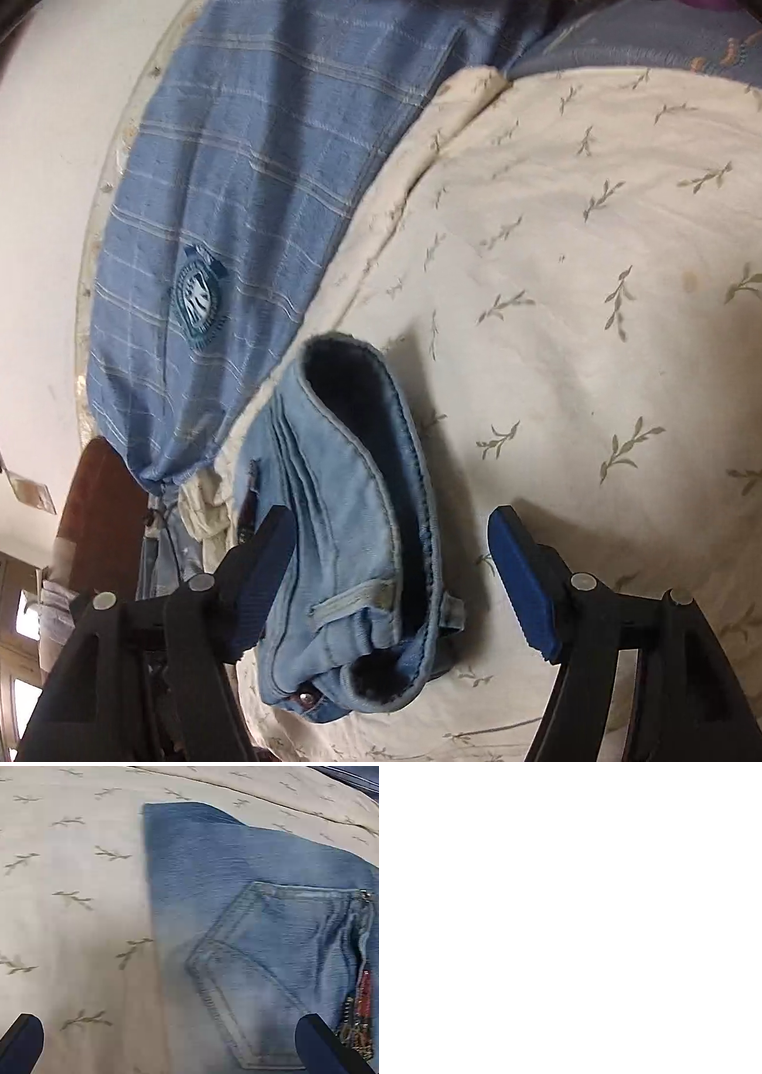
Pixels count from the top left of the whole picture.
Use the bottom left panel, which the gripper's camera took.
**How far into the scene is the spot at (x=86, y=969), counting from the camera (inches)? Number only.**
6.4

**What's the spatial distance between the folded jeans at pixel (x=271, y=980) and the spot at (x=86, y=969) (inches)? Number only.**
4.0

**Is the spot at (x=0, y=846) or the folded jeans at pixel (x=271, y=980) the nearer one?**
folded jeans at pixel (x=271, y=980)

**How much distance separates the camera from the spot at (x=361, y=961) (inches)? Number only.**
6.3

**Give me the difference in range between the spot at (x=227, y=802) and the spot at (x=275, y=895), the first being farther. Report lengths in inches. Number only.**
4.9

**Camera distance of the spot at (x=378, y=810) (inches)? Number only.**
16.6

